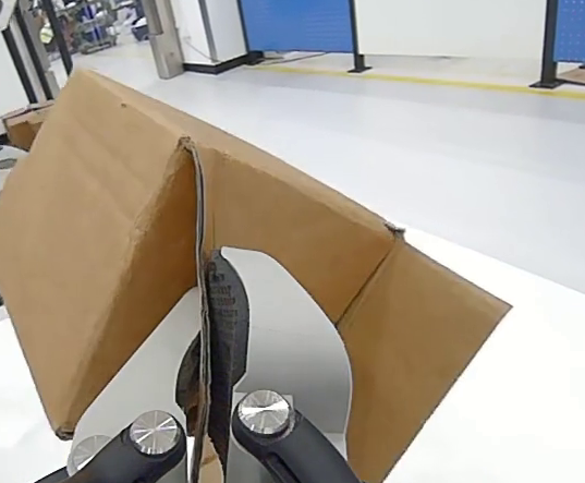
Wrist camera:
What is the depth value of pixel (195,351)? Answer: 10.7 centimeters
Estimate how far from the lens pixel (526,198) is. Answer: 201.5 centimeters
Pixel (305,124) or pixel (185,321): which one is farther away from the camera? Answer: pixel (305,124)
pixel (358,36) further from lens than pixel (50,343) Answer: yep
